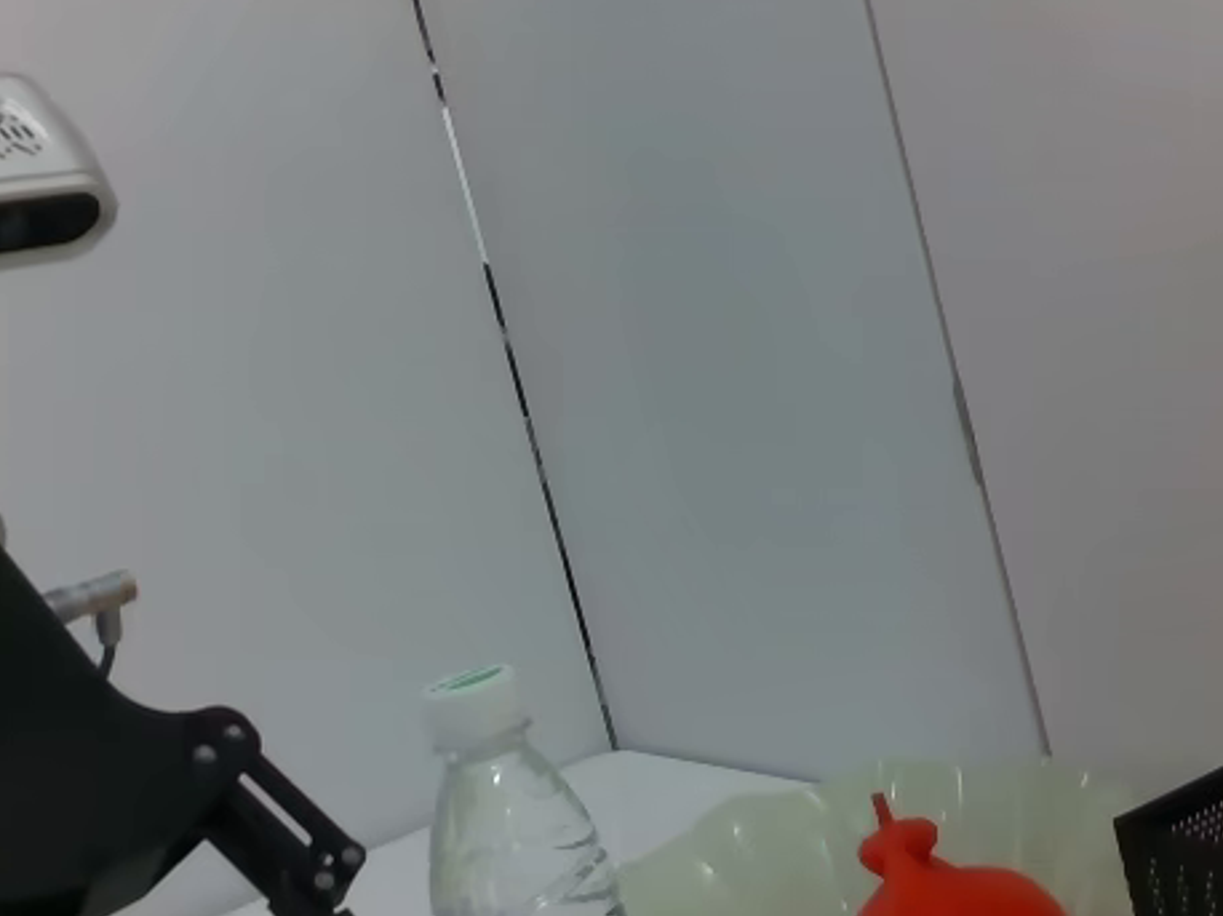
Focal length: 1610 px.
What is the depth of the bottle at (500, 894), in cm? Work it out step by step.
Actual span ≈ 5.9 cm
Endpoints: (434, 911), (610, 868)
Apparent span = √((610 - 434)² + (911 - 868)²) = 181 px
Distance = focal length · actual span / apparent span = 1610 · 5.9 / 181 = 52.5 cm
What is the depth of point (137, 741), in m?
0.388
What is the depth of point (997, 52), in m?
0.653
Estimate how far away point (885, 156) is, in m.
0.725
